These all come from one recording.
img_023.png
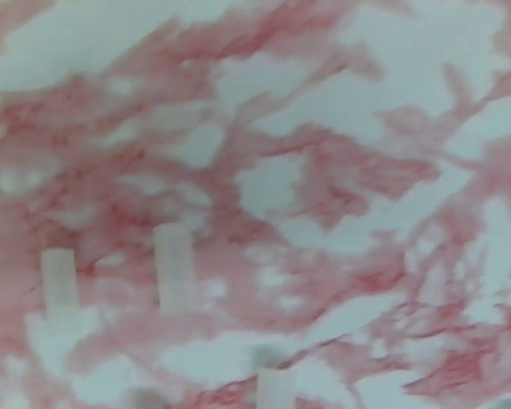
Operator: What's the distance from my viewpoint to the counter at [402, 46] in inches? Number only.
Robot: 10
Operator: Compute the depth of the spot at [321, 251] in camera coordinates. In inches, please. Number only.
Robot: 9
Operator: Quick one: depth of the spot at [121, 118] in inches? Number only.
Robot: 9
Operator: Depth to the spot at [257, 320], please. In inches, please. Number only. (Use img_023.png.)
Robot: 9
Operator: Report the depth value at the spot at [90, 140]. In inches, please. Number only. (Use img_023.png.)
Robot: 9
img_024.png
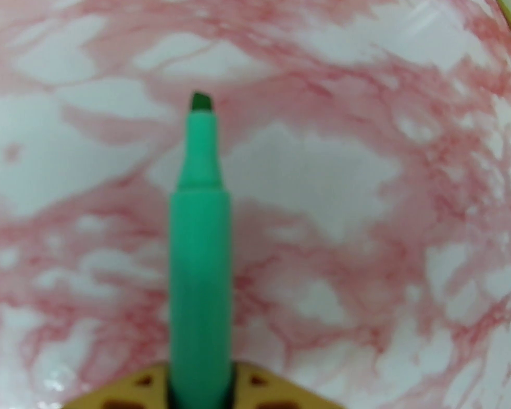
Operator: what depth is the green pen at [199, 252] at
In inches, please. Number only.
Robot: 3
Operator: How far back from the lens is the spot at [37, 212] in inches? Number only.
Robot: 4
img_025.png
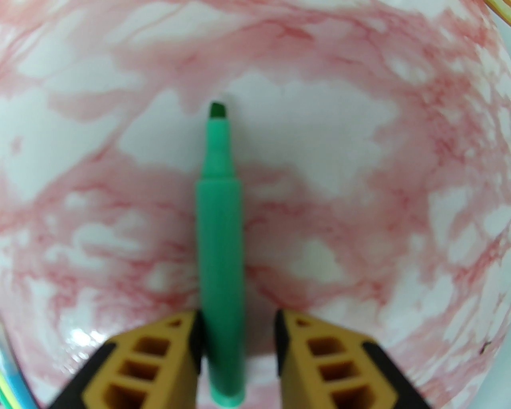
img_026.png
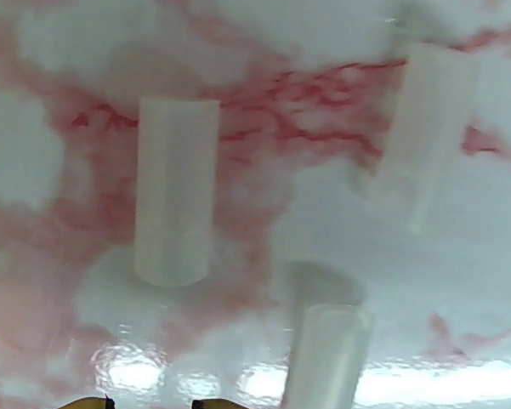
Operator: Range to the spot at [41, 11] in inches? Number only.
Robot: 4
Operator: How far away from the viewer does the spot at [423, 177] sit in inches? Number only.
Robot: 5
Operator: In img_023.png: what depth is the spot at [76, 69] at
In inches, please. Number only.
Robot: 10
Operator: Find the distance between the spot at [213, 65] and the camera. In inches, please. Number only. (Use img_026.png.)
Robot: 4
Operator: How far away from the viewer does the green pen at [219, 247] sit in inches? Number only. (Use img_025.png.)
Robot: 3
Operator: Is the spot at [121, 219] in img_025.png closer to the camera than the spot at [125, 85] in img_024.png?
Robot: Yep.
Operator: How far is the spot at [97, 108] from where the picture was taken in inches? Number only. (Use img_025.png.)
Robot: 3
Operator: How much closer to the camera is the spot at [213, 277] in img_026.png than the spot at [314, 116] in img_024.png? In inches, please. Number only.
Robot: 1
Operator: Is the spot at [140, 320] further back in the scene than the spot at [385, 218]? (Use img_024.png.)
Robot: Nope.
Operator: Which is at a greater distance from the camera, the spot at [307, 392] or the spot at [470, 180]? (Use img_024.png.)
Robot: spot at [470, 180]
